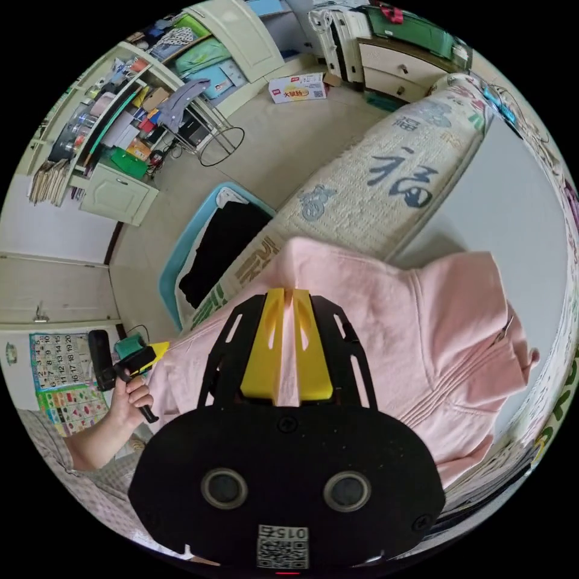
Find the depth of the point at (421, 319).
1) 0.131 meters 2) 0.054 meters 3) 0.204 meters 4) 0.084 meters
1)
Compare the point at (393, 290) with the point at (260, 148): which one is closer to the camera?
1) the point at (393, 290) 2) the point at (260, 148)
1)
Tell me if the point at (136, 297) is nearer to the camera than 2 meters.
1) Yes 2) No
1)
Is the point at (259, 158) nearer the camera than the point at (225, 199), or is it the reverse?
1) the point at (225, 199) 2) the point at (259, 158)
1)
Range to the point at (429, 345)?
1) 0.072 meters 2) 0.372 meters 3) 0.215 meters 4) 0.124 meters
4)
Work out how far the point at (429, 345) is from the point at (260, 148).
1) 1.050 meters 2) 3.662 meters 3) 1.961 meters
1)
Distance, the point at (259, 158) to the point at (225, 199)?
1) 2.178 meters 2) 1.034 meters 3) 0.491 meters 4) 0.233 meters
3)
